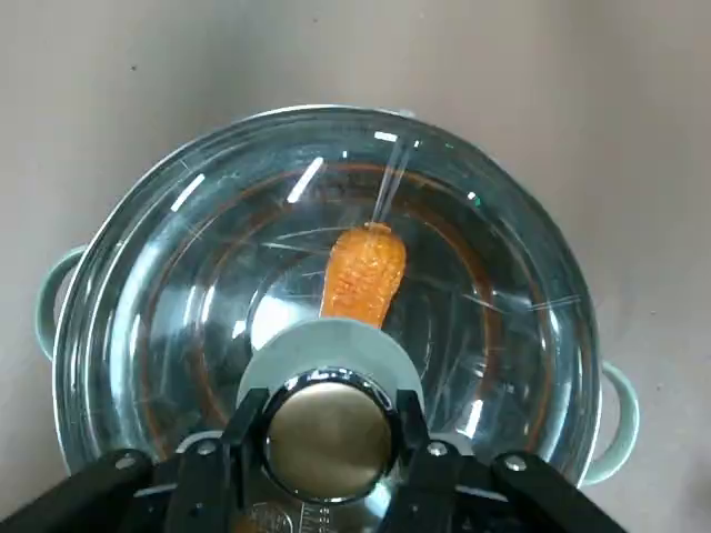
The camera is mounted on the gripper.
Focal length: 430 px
### Are the camera and the orange corn at pixel 366,273 separated by more than 0.11 m? Yes or no?
yes

### Is it the case that the spot at pixel 237,385 is closer to the camera than the metal knob at pixel 331,435? Yes or no?
no

### Does the spot at pixel 403,252 appear deeper in the image than the spot at pixel 40,512? Yes or no?
yes

### Which object lies further away from the lens, the spot at pixel 90,419 or the spot at pixel 394,86?
Farther: the spot at pixel 394,86

### In this picture, how far from the camera is the spot at pixel 132,202? Measure in metres. No need to be exact.
The depth is 0.18 m.

### I want to know how far the spot at pixel 474,375 is from the camera. Measure in metres. No need to be exact.
The depth is 0.22 m.

